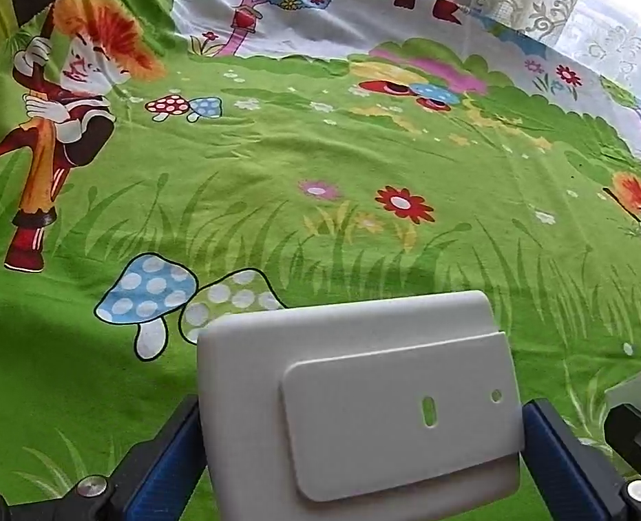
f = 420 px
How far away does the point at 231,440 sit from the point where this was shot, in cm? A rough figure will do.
Approximately 9 centimetres.
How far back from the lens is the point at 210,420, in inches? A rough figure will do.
Estimated at 4 inches.
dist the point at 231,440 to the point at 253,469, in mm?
roughly 8 millimetres
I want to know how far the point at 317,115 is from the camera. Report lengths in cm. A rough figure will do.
I'd estimate 33 centimetres.
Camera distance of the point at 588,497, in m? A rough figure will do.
The camera is 0.06 metres from the point at 588,497.
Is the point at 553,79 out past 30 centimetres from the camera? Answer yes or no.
yes
